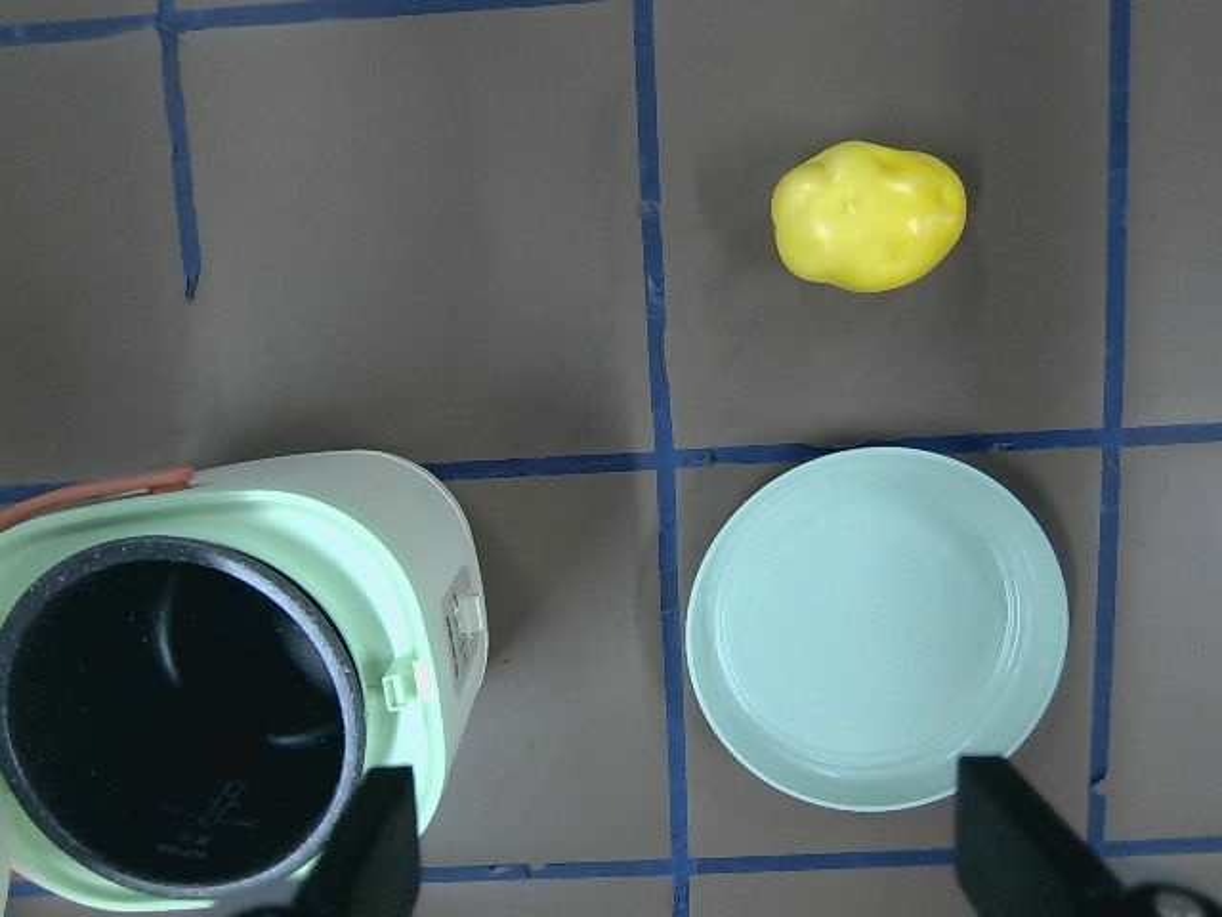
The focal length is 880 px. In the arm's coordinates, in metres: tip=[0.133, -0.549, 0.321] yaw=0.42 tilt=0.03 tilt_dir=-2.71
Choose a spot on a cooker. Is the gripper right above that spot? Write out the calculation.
Cooker: at (230, 669)
Where the gripper would land: (659, 508)
Gap right in the picture ~ -0.211 m
Gap up in the picture ~ -0.067 m
Picture right, in the arm's axes = (cos(yaw), sin(yaw)) = (cos(0.42), sin(0.42)) = (0.913, 0.408)
Picture up, in the arm's axes = (-sin(yaw), cos(yaw)) = (-0.408, 0.913)
Move = gap right * picture right + gap up * picture up = -0.211 * (0.913, 0.408) + (-0.067) * (-0.408, 0.913) = (-0.165, -0.147) m
New position = tip + move = (0.133, -0.549) + (-0.165, -0.147) = (-0.032, -0.696) m
Length of the move = sqrt((-0.165)**2 + (-0.147)**2) = 0.221 m
Lined up (within 0.02 m)? 0.221 >= 0.02, so no
